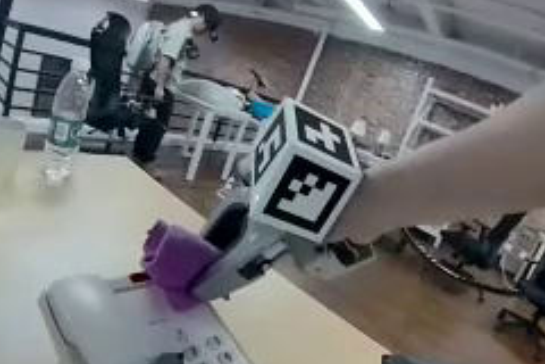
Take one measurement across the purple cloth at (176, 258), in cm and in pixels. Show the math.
Real size ~ 5.5 cm
Opposite edges: (164, 288), (187, 234)
Apparent size = sqrt((187 - 164)**2 + (288 - 234)**2) = 59 px
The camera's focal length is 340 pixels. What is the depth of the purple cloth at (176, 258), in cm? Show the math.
Depth = focal length * real size / apparent size = 340 * 5.5 / 59 = 31.7 cm
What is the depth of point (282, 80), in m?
5.483
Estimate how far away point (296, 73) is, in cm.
538.9
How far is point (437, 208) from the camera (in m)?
0.258
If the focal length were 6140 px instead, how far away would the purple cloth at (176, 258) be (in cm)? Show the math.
Depth = focal length * real size / apparent size = 6140 * 5.5 / 59 = 572.4 cm
